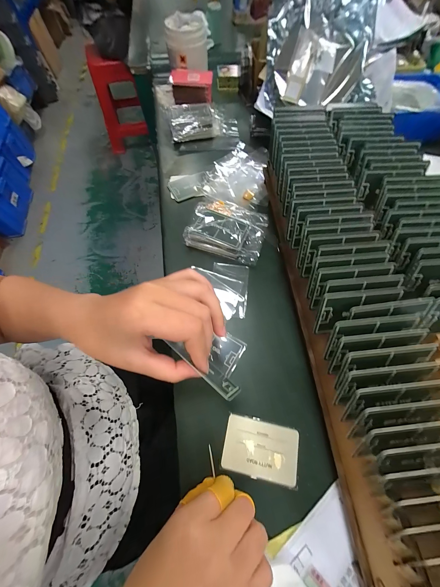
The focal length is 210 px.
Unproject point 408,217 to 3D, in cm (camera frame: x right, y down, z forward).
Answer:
(22.0, -8.9, 24.3)

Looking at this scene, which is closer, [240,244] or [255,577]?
[255,577]

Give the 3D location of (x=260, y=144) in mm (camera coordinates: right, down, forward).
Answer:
(84, -311, 435)

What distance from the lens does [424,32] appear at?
0.458m

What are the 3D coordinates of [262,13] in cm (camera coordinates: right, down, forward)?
(12.6, -83.4, 62.1)

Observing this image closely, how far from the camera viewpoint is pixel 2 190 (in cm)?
121.1

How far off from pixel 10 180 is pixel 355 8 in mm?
1826

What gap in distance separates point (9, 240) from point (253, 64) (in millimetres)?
1590

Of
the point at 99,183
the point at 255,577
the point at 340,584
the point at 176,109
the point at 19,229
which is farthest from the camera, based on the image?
the point at 99,183

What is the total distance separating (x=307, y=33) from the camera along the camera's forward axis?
400mm

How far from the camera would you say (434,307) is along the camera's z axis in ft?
0.672

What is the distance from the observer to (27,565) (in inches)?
6.33

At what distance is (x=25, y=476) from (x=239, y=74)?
826 millimetres

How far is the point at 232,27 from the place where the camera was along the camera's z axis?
652mm

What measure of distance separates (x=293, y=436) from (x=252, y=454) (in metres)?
0.053

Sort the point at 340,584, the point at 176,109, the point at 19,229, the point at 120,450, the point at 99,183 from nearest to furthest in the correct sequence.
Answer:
the point at 340,584, the point at 120,450, the point at 176,109, the point at 19,229, the point at 99,183

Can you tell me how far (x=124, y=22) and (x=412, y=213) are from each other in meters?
1.829

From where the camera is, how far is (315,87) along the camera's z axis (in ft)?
1.435

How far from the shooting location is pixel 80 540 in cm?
25.3

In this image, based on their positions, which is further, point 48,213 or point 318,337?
point 48,213

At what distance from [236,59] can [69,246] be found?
1.314 m

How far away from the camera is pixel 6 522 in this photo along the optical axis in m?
0.163
